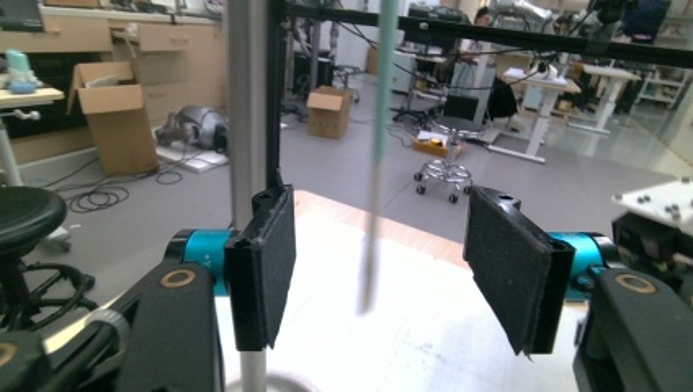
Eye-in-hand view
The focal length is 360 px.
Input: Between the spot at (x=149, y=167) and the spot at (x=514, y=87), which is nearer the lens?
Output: The spot at (x=149, y=167).
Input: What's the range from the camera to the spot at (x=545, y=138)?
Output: 3.79 meters.
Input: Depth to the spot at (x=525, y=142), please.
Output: 3.47 meters.
